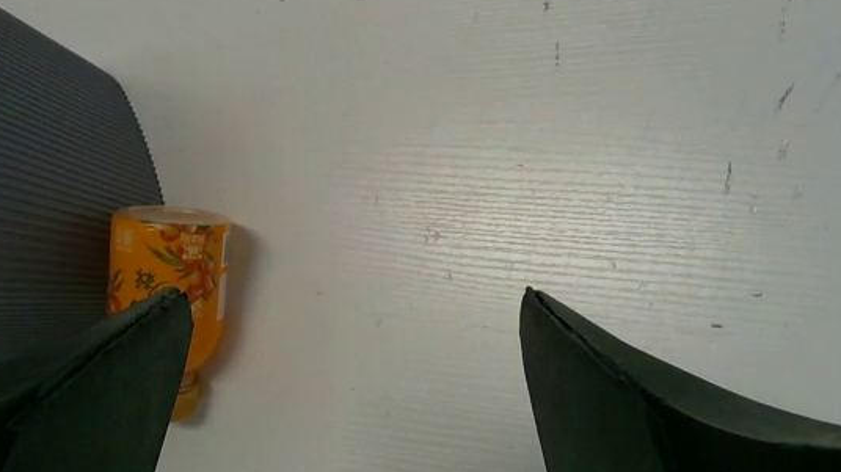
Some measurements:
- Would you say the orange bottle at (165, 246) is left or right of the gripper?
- Left.
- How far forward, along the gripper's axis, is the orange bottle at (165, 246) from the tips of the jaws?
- 113 millimetres.
